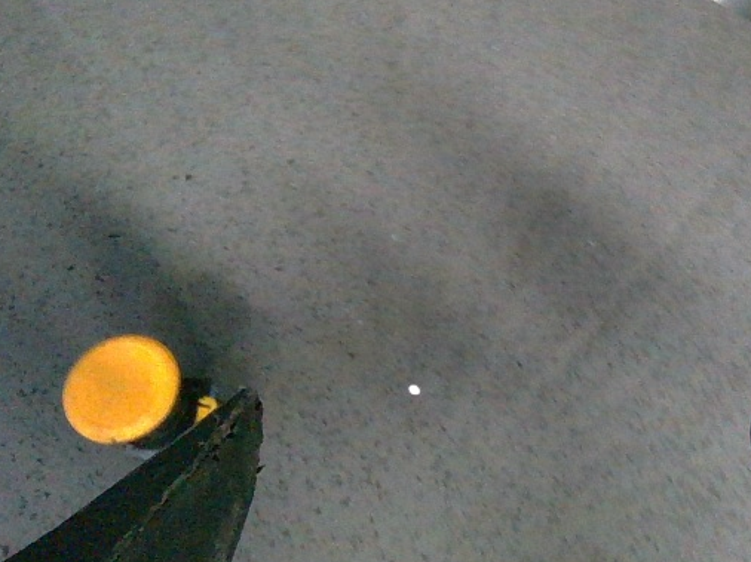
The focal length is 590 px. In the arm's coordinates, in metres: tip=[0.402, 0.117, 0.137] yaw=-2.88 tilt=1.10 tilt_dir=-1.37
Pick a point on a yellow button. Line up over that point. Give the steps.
Yellow button: pixel (123, 387)
Where the gripper would land: (421, 555)
Offset right in the picture: about -0.111 m
Offset up in the picture: about 0.041 m
Picture right, in the arm's axes = (cos(yaw), sin(yaw)) = (cos(-2.88), sin(-2.88)) = (-0.966, -0.259)
Picture up, in the arm's axes = (-sin(yaw), cos(yaw)) = (0.259, -0.966)
Move = offset right * picture right + offset up * picture up = -0.111 * (-0.966, -0.259) + 0.041 * (0.259, -0.966) = (0.118, -0.011) m
Goal = tip + move = (0.402, 0.117) + (0.118, -0.011) = (0.520, 0.106) m
Distance to move = sqrt(0.118^2 + (-0.011)^2) = 0.119 m
Lined up before moving (within 0.02 m)? 0.119 >= 0.02, so no
